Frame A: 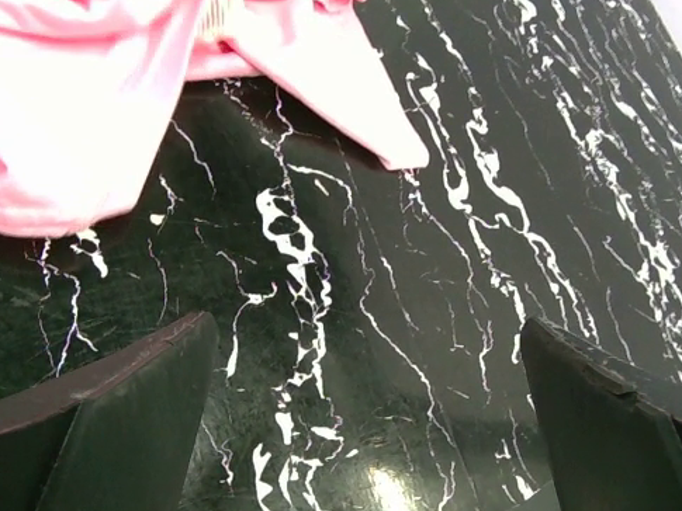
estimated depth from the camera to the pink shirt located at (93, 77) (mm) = 237
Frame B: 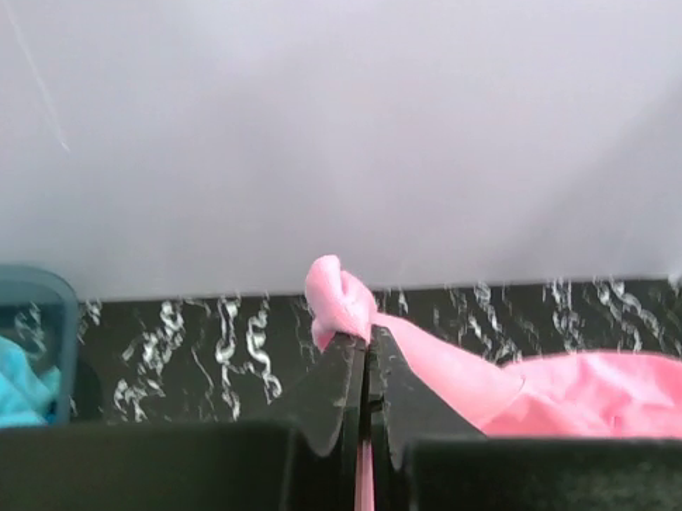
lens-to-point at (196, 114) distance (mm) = 558
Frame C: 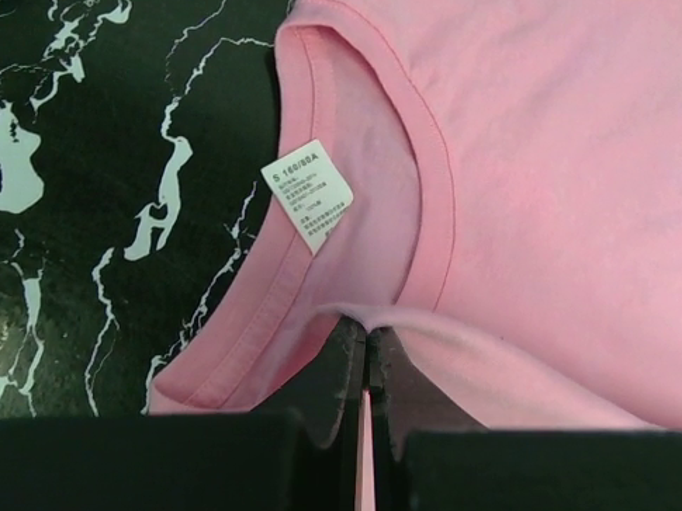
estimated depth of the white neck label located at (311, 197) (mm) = 231
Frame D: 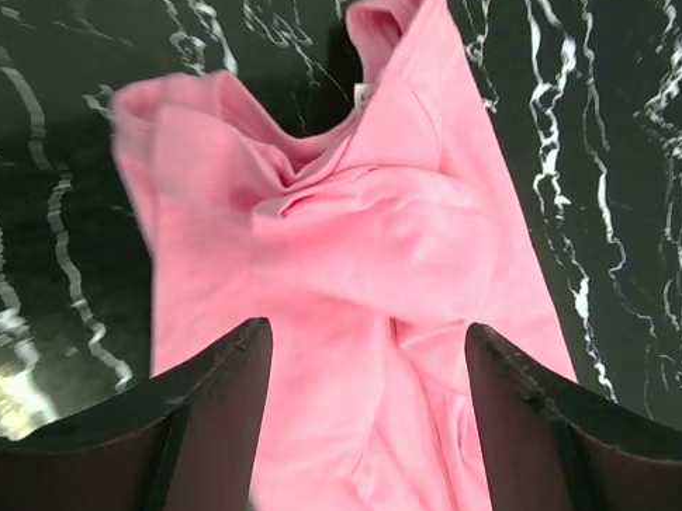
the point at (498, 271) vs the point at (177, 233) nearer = point at (177, 233)
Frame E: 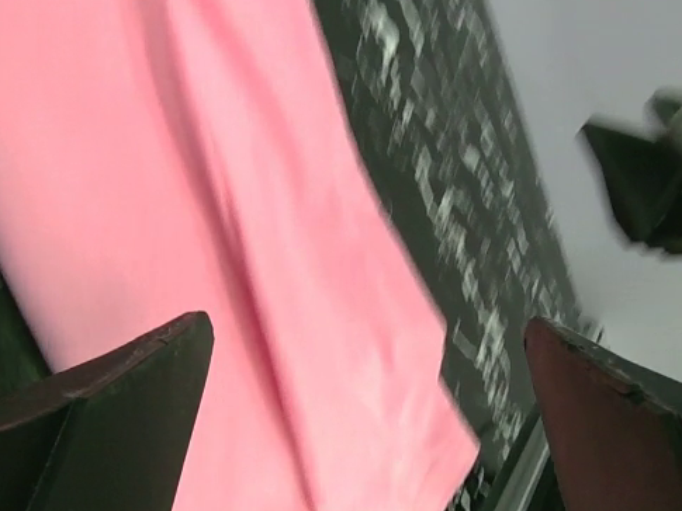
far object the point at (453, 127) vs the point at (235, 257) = point at (453, 127)
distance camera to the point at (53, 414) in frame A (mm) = 79
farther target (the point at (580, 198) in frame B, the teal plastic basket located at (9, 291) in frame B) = point at (580, 198) in frame B
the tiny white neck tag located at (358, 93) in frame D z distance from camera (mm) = 255
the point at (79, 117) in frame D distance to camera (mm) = 255
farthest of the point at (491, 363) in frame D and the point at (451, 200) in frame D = point at (451, 200) in frame D
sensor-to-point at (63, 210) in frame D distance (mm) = 255
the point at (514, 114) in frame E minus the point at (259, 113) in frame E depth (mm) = 330
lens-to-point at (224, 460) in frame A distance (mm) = 231
